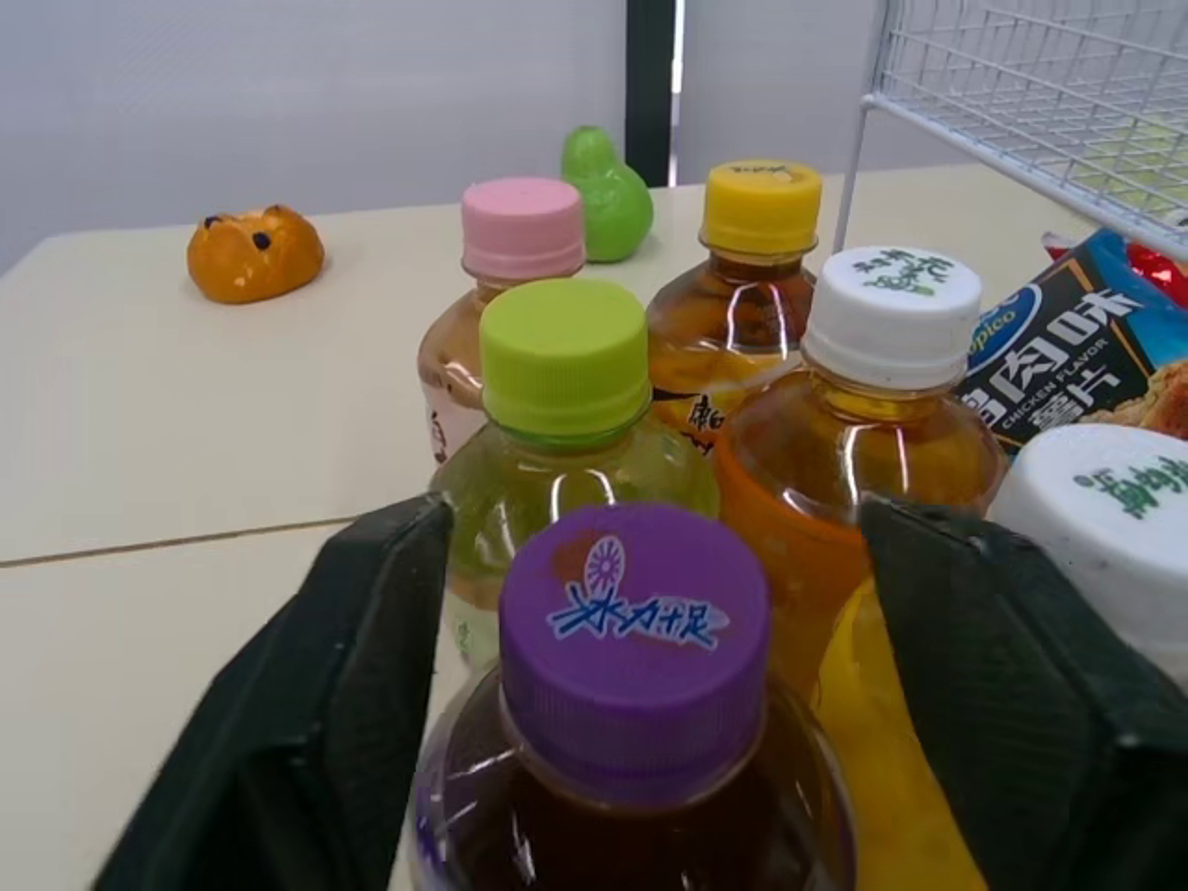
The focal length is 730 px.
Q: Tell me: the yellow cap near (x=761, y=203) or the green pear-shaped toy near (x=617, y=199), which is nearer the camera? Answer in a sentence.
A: Comparing the yellow cap near (x=761, y=203) with the green pear-shaped toy near (x=617, y=199), the nearer to the camera is the yellow cap.
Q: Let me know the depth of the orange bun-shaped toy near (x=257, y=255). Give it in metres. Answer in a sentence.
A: The distance between the lens and the orange bun-shaped toy near (x=257, y=255) is 0.469 m.
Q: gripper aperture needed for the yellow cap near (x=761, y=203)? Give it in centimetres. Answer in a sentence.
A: Side to side, the width of the yellow cap near (x=761, y=203) is about 2.8 cm.
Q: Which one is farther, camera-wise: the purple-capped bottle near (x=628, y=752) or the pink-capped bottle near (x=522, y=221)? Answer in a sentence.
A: Looking at the purple-capped bottle near (x=628, y=752) and the pink-capped bottle near (x=522, y=221), the one further back is the pink-capped bottle.
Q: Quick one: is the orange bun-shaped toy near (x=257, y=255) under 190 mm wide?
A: Yes
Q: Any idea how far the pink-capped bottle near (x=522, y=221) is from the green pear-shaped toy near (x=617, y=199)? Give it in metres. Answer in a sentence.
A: The actual distance between the pink-capped bottle near (x=522, y=221) and the green pear-shaped toy near (x=617, y=199) is close to 0.346 m.
